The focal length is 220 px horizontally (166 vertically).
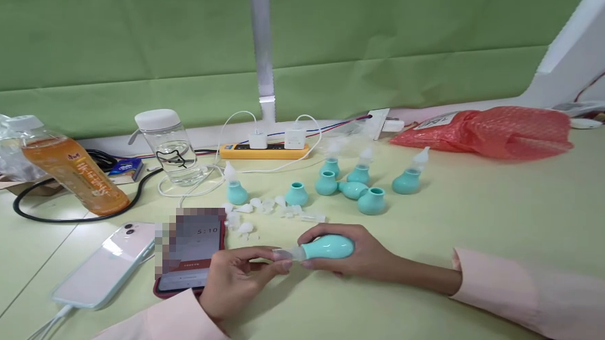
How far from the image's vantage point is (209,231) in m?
0.289

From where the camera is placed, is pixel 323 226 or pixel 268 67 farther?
pixel 268 67

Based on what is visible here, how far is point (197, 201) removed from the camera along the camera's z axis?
358 mm

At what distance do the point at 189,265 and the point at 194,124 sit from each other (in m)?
0.459

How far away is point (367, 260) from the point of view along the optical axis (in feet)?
0.720

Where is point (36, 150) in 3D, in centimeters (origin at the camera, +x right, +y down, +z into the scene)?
(-34.1, -3.7, 22.2)

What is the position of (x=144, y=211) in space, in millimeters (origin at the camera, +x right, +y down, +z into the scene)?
(-276, 95, 327)

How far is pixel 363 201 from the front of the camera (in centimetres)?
35.1

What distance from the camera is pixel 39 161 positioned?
8.86 inches

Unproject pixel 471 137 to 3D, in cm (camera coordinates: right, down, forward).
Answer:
(33.7, -8.3, 53.9)

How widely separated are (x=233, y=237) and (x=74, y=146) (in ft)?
0.940

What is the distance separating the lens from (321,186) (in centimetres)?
39.3

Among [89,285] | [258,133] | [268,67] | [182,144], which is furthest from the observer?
[268,67]

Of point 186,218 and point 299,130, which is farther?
point 299,130

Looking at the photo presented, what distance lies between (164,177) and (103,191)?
0.141m

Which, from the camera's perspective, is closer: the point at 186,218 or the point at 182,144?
the point at 186,218

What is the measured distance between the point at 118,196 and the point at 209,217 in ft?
0.610

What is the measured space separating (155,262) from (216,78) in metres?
0.519

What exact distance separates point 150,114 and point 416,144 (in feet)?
1.882

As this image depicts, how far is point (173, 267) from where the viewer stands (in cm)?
22.7

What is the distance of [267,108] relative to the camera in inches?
23.49

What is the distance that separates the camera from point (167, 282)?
8.25 inches

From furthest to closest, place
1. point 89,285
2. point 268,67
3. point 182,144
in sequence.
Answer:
point 268,67 > point 182,144 > point 89,285
